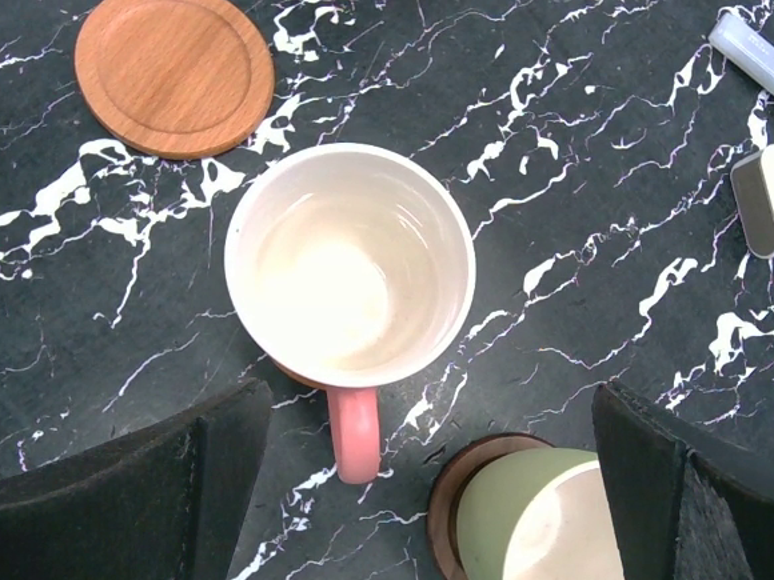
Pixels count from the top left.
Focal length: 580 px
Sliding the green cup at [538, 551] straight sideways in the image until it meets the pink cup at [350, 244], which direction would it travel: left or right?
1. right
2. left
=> 2.
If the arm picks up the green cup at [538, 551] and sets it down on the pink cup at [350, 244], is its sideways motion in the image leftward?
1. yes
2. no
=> 1.
